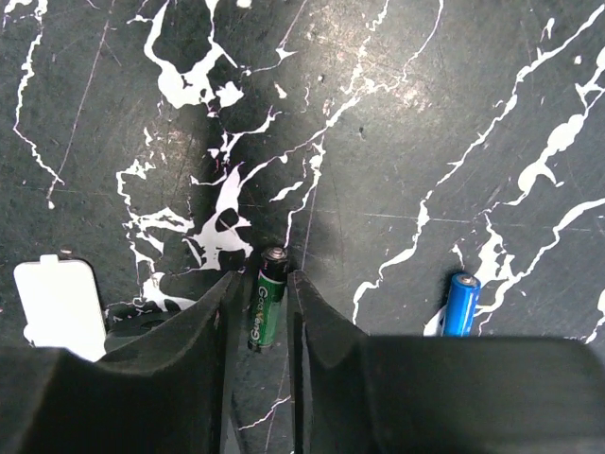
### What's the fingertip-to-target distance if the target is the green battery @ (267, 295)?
Something like 0.6 cm.

